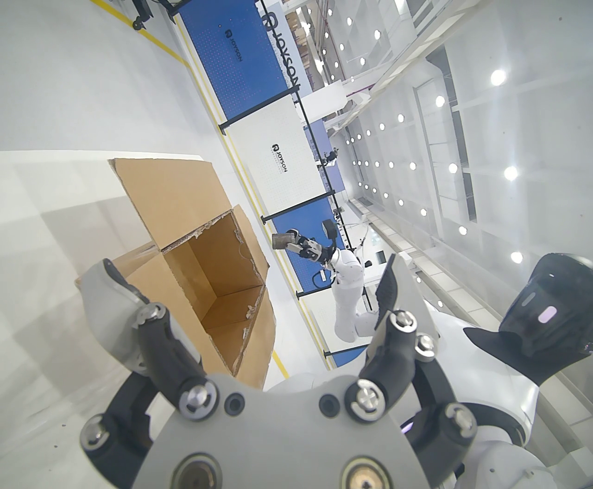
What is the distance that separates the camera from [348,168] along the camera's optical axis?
7.416 m

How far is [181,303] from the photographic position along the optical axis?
0.293m

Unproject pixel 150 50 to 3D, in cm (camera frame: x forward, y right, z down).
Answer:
(194.7, -125.5, -186.6)

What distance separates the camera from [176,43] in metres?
2.585

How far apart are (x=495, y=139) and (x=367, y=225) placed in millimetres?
3787

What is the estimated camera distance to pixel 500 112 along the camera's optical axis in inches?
143.54

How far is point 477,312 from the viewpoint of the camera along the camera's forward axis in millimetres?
4805

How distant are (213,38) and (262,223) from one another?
2465 mm

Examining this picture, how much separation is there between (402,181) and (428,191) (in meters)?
1.134

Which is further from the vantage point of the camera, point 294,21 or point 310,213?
point 294,21

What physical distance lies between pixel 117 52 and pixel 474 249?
7018 mm

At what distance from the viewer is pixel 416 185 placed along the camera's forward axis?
20.633 ft

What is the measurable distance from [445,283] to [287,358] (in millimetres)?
5203

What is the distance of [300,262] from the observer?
11.859ft

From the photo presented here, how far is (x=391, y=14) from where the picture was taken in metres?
4.270

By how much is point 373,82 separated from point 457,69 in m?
1.828

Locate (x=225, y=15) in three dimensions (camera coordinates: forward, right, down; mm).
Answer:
(2525, -711, -2860)

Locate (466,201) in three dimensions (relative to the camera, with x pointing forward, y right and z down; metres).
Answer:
(4.955, 4.242, -1.085)

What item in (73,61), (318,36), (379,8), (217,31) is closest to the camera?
(73,61)

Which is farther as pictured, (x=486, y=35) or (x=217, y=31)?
(x=486, y=35)

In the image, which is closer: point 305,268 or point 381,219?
point 305,268

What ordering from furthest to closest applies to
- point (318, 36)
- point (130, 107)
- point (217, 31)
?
point (318, 36)
point (217, 31)
point (130, 107)

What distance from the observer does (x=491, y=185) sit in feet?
13.953
